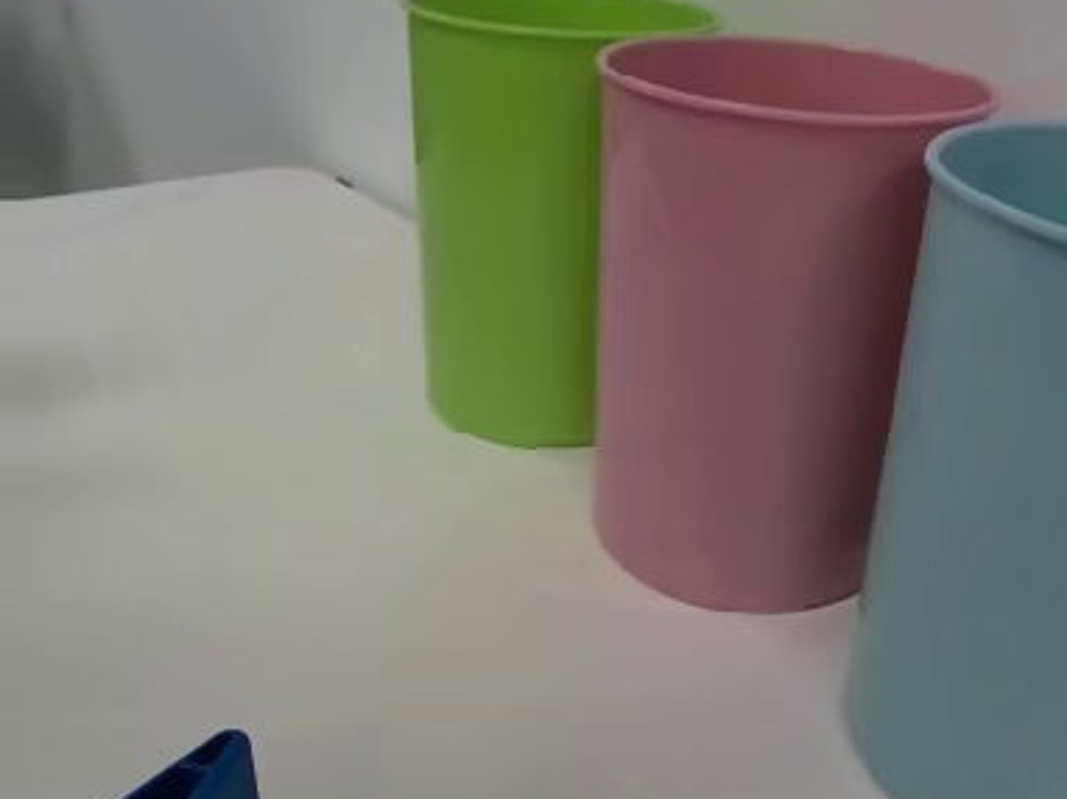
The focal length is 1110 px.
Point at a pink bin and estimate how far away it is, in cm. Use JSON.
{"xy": [755, 250], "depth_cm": 41.0}
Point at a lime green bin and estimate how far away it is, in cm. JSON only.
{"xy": [504, 107], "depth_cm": 51.6}
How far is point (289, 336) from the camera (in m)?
0.710
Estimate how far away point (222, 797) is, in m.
0.133
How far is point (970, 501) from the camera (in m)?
0.337
